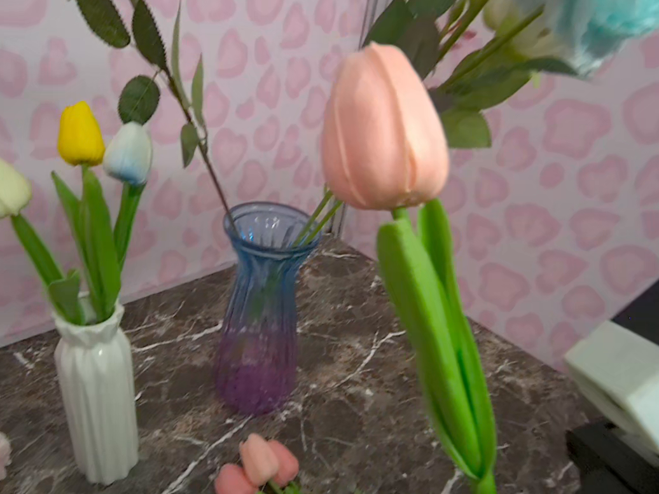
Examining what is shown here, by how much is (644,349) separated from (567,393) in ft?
1.955

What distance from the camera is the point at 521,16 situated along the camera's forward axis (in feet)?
0.798

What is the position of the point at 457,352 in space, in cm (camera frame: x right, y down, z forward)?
(4.2, 3.4, 14.3)

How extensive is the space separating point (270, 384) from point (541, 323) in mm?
524

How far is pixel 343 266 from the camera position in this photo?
853mm

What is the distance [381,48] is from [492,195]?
708 mm

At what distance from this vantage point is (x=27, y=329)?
54.9 cm

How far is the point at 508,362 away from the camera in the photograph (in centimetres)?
68.6

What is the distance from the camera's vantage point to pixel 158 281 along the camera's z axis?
69.3 centimetres

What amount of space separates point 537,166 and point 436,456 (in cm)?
46.5

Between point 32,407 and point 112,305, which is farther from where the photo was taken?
point 32,407

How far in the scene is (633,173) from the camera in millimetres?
649

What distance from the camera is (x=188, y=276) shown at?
2.365ft

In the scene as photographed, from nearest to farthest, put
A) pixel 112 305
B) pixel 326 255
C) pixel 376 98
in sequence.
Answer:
pixel 376 98 < pixel 112 305 < pixel 326 255

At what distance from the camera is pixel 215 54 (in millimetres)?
647

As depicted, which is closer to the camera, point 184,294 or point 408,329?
point 408,329

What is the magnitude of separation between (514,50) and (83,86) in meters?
0.493

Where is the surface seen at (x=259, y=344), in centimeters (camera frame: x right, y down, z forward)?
(-7.9, 10.3, 45.9)

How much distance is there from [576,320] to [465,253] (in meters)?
0.211

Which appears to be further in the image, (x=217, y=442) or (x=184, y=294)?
(x=184, y=294)

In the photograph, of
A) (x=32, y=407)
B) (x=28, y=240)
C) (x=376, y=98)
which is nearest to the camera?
(x=376, y=98)

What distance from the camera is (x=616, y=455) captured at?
190 millimetres

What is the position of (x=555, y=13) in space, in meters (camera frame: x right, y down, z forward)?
(0.094, -0.090, 0.199)
